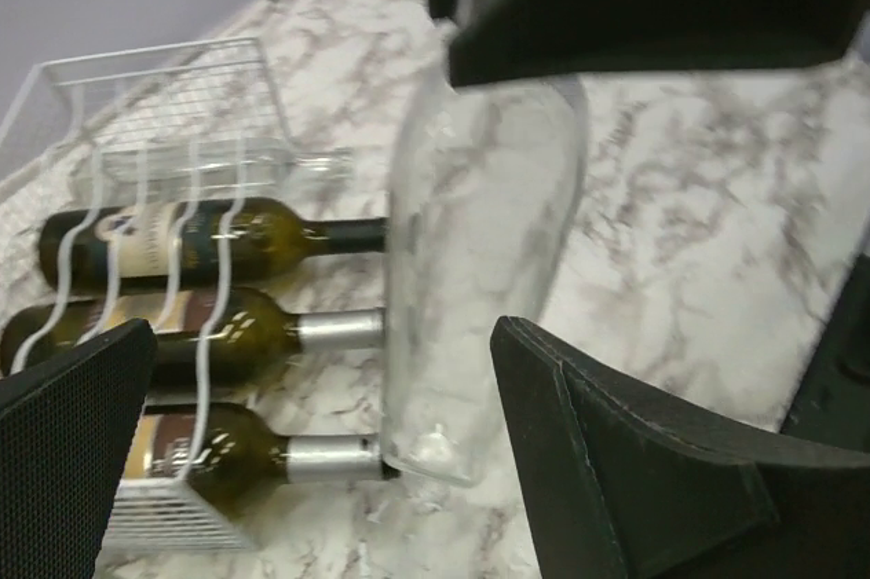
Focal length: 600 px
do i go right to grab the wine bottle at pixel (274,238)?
Nope
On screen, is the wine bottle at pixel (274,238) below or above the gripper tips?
Above
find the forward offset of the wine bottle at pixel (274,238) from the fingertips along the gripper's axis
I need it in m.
0.23m
